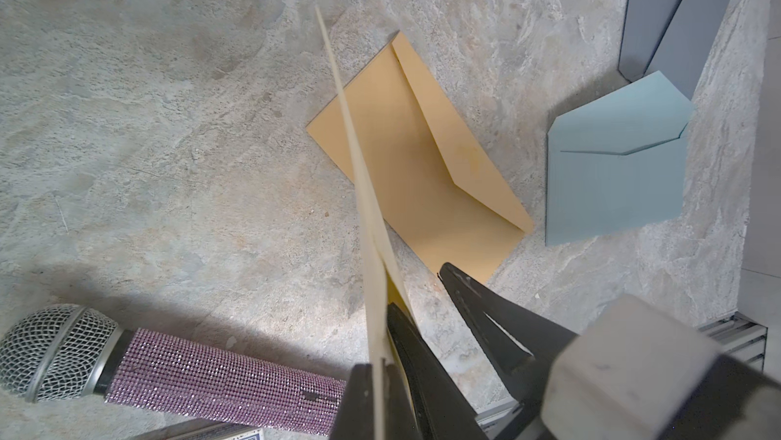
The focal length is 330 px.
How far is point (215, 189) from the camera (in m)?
0.232
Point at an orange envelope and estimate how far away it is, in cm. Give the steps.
Location: (448, 203)
Opposite edges: (358, 74), (494, 270)
Size in the image = √((494 − 358)² + (270 − 74)²) = 239 px
True size ≈ 21.6 cm
Depth = focal length × true size ÷ size in the image = 330 × 21.6 ÷ 239 = 29.8 cm
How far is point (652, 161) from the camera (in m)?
0.383
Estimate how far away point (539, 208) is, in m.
0.337
